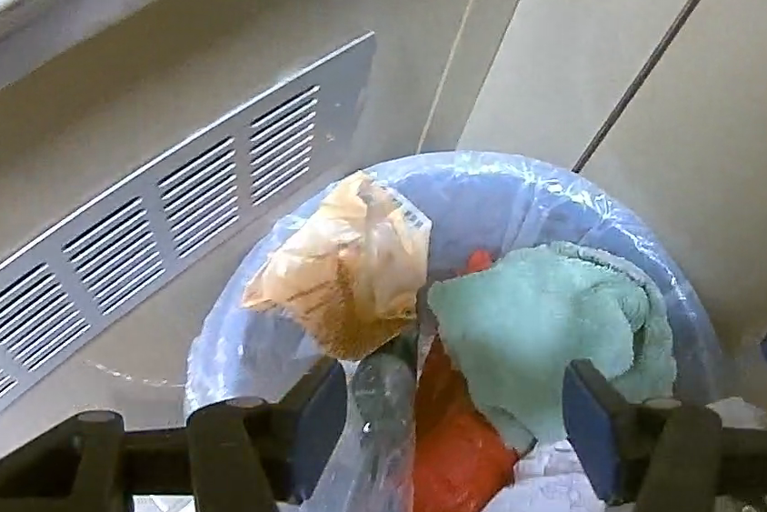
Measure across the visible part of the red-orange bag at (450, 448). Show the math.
Physical size: about 4.4 cm
Edge pixels: (415, 447), (514, 451)
Size in the image = sqrt((514 - 415)^2 + (451 - 447)^2) = 99 px
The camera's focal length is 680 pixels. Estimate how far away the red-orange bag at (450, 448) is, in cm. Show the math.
Distance = focal length * physical size / size in the image = 680 * 4.4 / 99 = 30.2 cm
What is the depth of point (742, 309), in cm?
32.0
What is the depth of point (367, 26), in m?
0.227
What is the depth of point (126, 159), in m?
0.176
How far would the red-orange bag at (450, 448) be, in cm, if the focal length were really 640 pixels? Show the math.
Distance = focal length * physical size / size in the image = 640 * 4.4 / 99 = 28.4 cm
